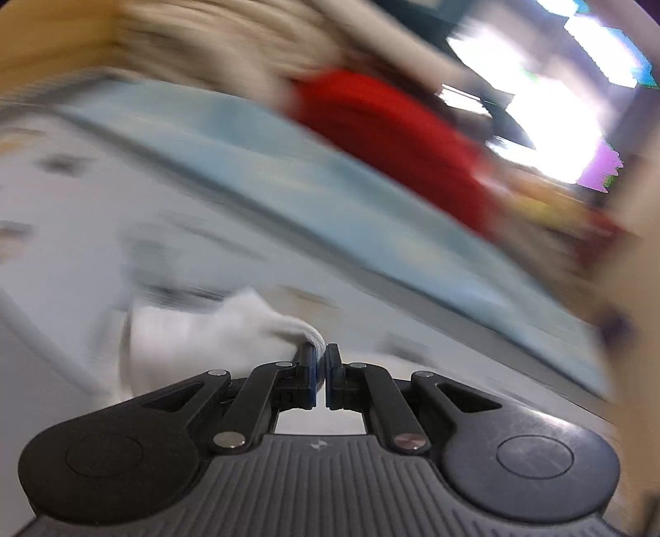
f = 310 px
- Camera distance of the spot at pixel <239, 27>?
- It's about 52.0 centimetres away.
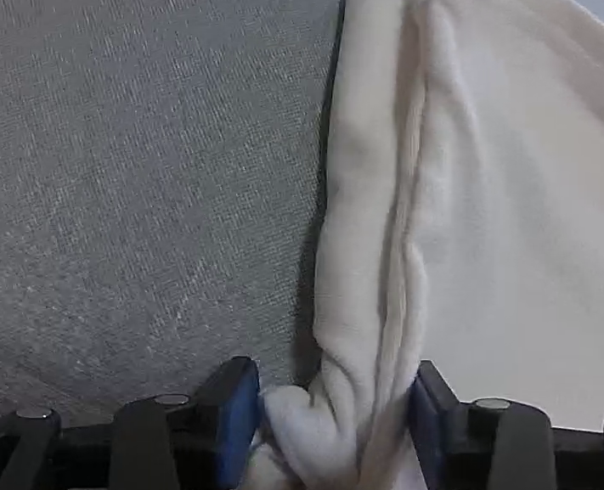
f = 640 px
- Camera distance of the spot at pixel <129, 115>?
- It's about 18.3 centimetres away.
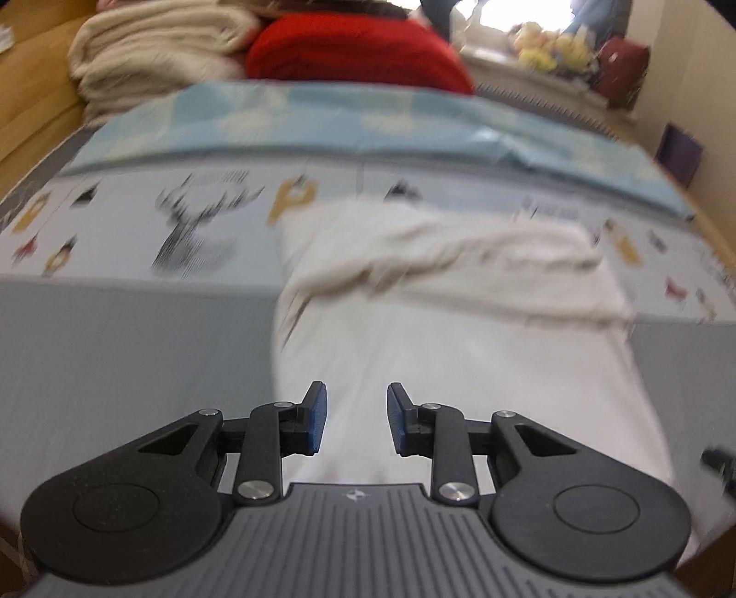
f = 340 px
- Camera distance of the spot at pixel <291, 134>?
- It's about 62.6 centimetres away.
